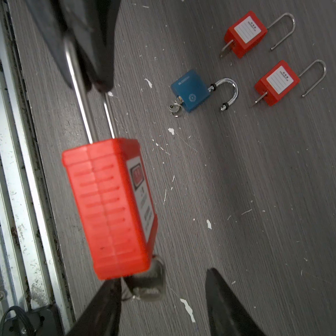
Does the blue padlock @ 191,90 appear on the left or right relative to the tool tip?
right

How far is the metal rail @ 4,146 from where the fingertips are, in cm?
29.9

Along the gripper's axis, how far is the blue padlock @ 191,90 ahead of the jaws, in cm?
22.2

